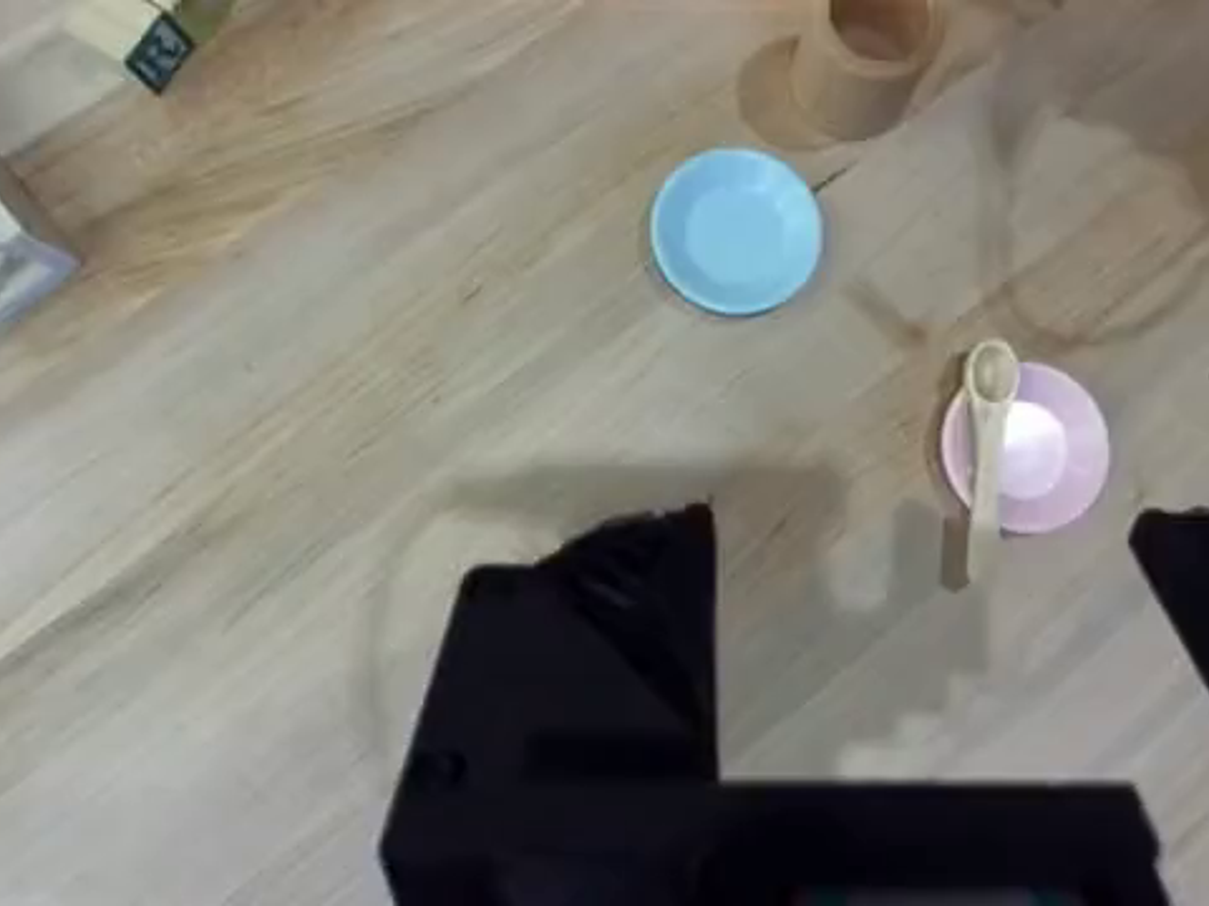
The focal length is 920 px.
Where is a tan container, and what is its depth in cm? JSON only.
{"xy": [860, 59], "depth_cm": 38.7}
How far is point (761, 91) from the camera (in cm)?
44.4
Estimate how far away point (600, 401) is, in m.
0.42
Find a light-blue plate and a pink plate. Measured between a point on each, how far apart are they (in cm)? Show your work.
Light-blue plate: pixel (736, 227), depth ≈ 43.0 cm
Pink plate: pixel (1044, 454), depth ≈ 42.8 cm
Gap across the image ≈ 17.9 cm
Depth gap = 43.0 − 42.8 = 0.2 cm
Straight-line distance = √(gap across the image² + depth gap²) = √(17.9² + 0.2²) = 17.9 cm
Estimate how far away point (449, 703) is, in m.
0.12
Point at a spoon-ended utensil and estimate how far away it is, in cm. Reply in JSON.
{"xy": [983, 454], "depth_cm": 42.1}
